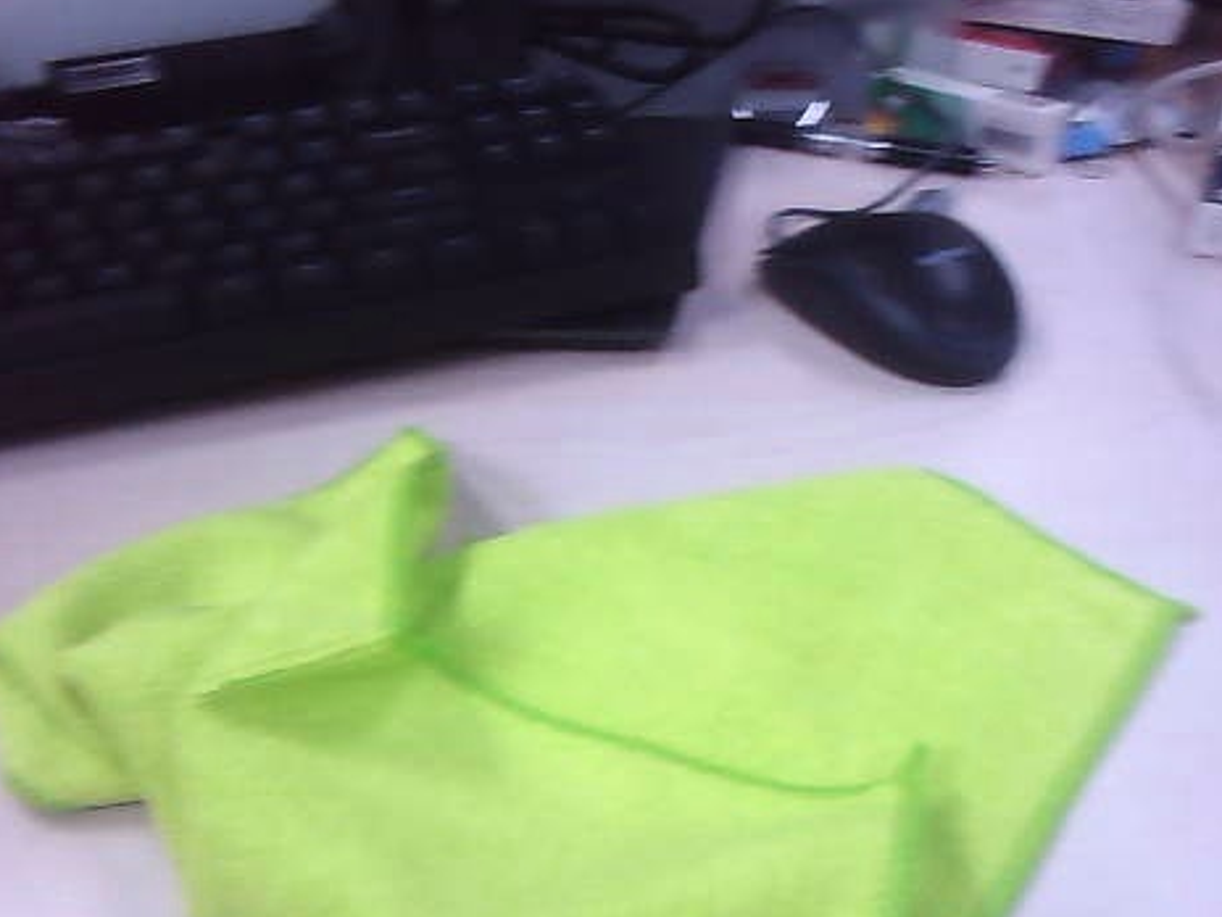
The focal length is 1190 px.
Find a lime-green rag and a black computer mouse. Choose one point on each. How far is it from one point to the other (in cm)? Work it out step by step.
Lime-green rag: at (730, 765), depth ≈ 25.8 cm
Black computer mouse: at (904, 285), depth ≈ 39.0 cm
Gap across the image ≈ 14.5 cm
Depth gap = 39.0 - 25.8 = 13.2 cm
Total distance = sqrt(gap across the image^2 + depth gap^2) = sqrt(14.5^2 + 13.2^2) = 19.6 cm
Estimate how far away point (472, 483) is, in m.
0.360
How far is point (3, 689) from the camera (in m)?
0.277
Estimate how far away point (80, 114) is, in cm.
54.5
